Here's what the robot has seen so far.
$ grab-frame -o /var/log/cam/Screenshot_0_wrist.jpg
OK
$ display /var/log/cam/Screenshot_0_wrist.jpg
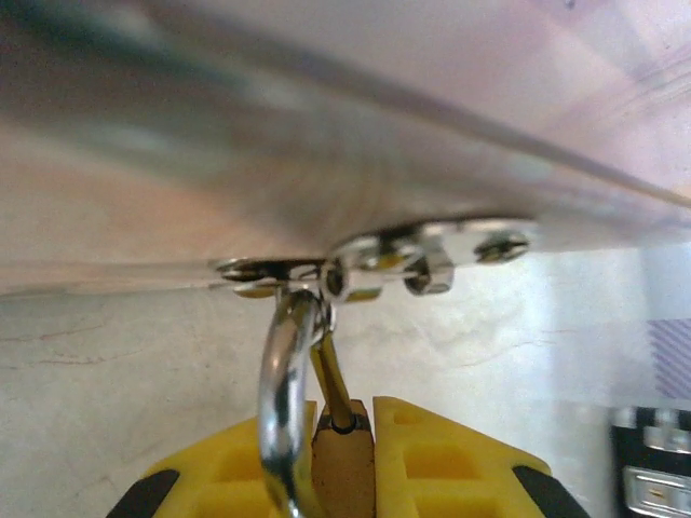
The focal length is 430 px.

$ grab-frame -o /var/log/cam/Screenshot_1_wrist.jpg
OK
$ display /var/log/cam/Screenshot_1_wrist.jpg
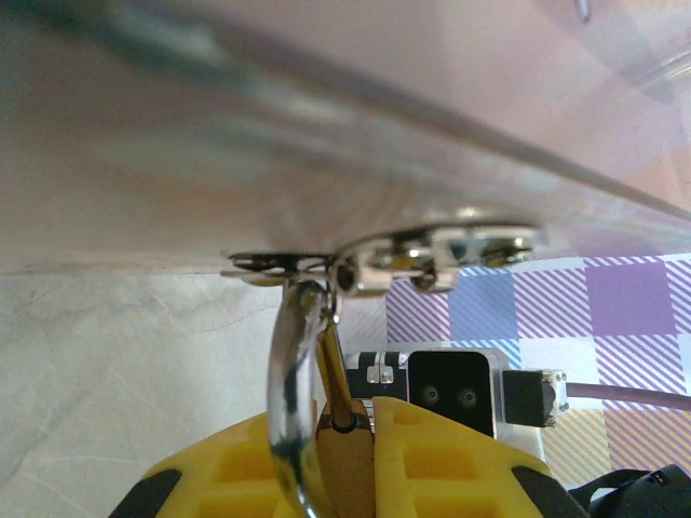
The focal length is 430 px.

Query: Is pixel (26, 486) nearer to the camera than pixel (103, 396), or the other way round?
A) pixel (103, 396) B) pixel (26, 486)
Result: B)
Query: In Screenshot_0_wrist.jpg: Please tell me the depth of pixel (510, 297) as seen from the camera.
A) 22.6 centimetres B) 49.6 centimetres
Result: A)
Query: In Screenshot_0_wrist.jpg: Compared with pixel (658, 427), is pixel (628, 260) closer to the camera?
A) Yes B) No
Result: B)
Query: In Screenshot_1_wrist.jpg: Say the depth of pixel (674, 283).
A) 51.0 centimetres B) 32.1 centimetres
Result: A)
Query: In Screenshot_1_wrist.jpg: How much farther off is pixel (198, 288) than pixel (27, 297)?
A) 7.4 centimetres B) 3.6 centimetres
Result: A)
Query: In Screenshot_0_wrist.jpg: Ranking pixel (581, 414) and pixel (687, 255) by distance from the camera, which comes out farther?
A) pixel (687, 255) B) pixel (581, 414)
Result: A)
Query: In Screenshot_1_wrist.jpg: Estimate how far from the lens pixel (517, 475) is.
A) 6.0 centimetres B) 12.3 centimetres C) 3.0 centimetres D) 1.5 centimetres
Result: A)
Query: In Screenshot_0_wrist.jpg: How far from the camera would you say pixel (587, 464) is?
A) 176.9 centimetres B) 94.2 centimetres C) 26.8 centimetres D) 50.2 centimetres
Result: C)
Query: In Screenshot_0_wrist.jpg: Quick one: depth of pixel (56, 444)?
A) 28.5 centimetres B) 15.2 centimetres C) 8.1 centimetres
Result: C)
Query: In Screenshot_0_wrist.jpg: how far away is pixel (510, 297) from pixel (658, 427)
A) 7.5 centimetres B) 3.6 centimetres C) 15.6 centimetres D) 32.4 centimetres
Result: C)
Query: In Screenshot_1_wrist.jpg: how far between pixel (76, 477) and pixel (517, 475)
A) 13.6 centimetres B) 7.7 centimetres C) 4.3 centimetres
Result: A)
